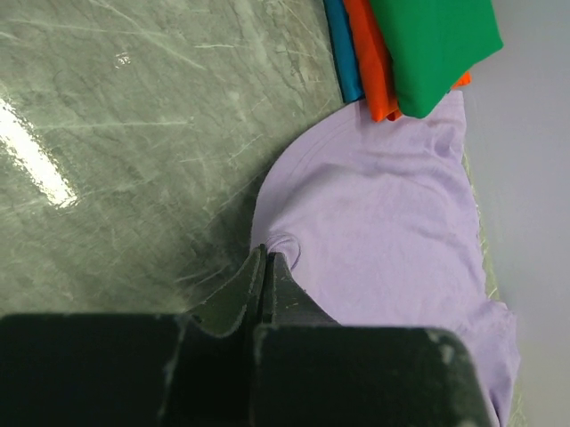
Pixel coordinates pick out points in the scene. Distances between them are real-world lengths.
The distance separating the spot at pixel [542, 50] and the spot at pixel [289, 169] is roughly 355 mm.
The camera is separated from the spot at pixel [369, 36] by 286 mm.
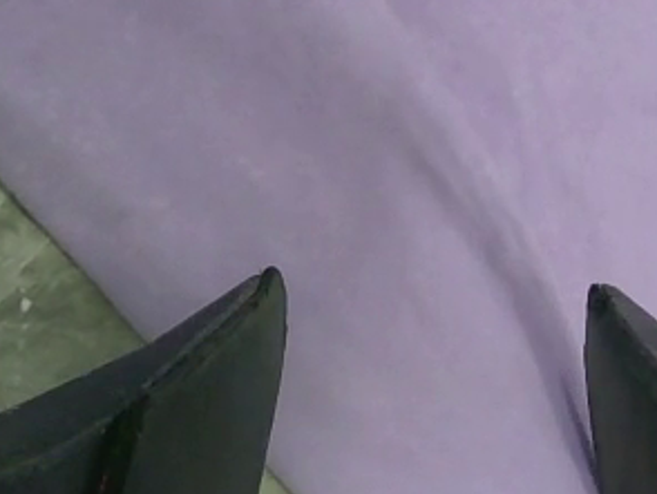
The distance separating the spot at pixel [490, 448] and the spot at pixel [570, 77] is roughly 133 mm.
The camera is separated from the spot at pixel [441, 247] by 275 mm.
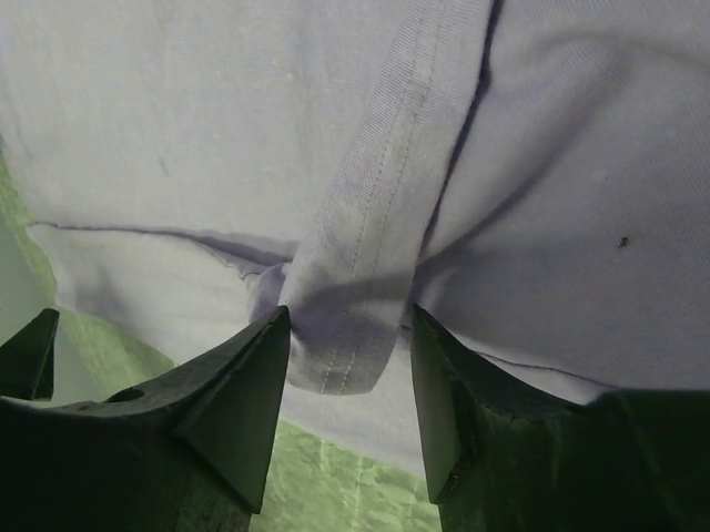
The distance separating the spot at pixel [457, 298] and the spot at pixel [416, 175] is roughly 49 mm.
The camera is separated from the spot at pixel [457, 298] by 154 mm.
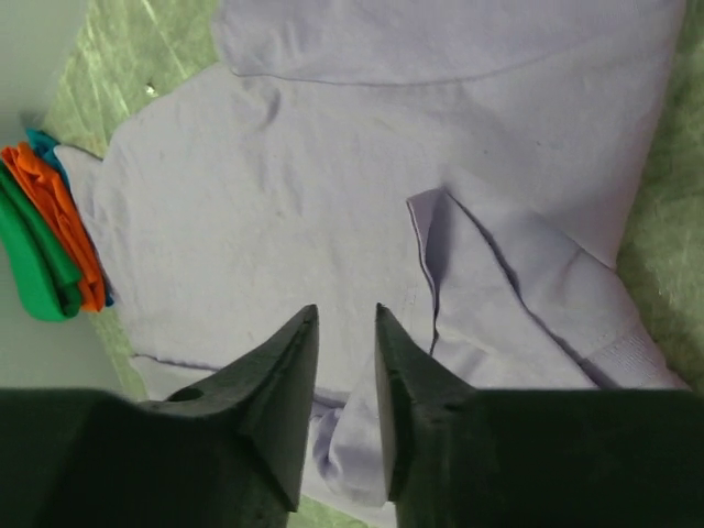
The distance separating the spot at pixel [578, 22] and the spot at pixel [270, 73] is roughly 161 mm.
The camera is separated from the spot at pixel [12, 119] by 489 mm.
